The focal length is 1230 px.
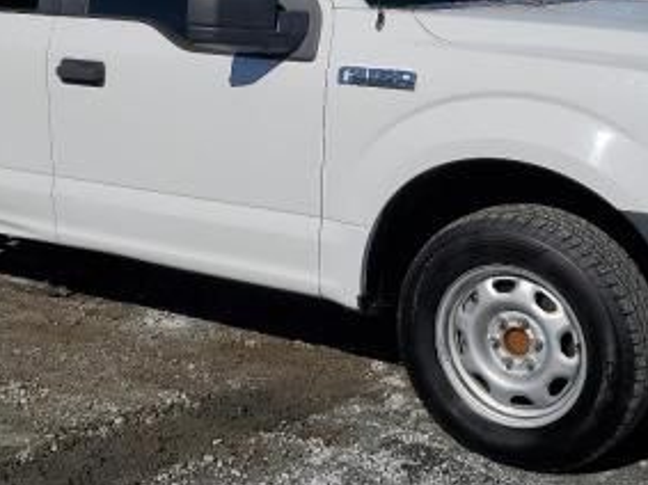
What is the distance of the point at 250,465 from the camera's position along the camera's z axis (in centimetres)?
402

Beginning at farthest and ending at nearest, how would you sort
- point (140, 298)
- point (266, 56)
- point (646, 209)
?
1. point (140, 298)
2. point (266, 56)
3. point (646, 209)

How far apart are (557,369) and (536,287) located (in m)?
0.26

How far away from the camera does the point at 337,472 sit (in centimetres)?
396

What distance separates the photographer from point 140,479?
3.94 metres

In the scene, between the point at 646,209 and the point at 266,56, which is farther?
the point at 266,56

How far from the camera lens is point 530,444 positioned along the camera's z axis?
385 cm

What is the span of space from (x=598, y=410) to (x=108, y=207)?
2.04m

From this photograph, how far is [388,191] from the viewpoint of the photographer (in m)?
3.96

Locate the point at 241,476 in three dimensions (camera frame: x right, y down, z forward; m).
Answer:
(-0.26, 0.74, 3.93)

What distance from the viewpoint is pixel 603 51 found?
363 centimetres

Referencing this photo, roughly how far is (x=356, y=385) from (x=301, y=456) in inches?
26.4

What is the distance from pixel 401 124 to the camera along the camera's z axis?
390 centimetres

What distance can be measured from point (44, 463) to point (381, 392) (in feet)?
4.18

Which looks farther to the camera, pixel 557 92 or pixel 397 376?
pixel 397 376

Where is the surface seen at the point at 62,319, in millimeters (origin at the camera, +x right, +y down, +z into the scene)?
(-1171, 341, 5560)

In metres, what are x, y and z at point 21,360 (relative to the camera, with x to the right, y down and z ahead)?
(-1.23, 0.48, 5.04)

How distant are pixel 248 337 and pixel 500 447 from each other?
5.36 feet

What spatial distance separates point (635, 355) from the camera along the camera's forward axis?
11.7ft

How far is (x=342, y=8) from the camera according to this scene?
405 centimetres

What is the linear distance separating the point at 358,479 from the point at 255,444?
0.44 m

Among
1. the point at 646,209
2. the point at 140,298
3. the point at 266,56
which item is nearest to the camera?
the point at 646,209
